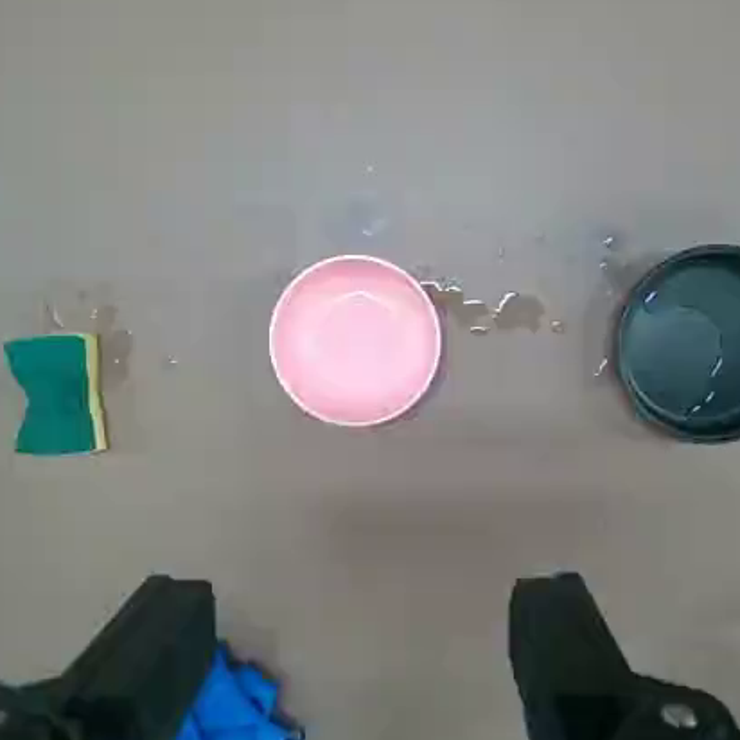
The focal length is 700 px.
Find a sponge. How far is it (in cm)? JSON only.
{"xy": [52, 367], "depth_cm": 57.8}
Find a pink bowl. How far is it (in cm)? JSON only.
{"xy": [356, 327], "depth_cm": 58.9}
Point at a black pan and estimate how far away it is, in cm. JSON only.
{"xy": [719, 336], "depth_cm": 59.4}
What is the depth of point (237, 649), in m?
0.63
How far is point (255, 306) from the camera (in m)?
0.60
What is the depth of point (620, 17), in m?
0.57
